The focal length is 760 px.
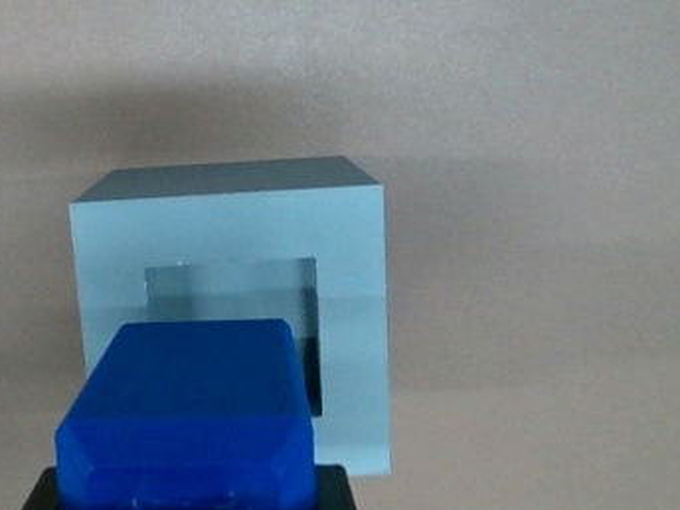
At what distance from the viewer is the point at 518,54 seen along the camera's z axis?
0.298 m

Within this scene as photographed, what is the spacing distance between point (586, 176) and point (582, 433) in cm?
10.9

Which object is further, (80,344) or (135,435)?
(80,344)

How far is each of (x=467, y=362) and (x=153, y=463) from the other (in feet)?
0.681

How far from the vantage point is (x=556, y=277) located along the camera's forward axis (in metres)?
0.320

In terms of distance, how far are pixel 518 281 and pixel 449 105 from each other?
3.02 inches

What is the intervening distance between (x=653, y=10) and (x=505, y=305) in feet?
0.415

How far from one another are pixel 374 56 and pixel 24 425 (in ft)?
0.670

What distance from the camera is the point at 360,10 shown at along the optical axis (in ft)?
0.937

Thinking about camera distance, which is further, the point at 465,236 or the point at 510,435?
the point at 510,435

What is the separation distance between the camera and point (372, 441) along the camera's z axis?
0.239 metres

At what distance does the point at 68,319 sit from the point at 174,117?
9.1 centimetres

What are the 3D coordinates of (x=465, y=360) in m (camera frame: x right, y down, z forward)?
(0.050, 0.043, 0.322)

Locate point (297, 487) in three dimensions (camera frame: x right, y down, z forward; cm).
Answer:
(-0.8, 4.2, 13.9)

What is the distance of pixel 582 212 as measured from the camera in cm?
31.5

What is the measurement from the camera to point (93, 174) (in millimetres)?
285

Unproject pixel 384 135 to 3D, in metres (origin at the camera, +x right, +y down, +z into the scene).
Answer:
(0.017, -0.046, 0.297)

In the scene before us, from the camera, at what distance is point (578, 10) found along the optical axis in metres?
0.297

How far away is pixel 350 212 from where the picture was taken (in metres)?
0.222

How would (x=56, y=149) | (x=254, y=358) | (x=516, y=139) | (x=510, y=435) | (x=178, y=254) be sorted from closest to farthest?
1. (x=254, y=358)
2. (x=178, y=254)
3. (x=56, y=149)
4. (x=516, y=139)
5. (x=510, y=435)

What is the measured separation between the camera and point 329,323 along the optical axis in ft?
0.750

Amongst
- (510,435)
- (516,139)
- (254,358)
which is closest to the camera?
(254,358)
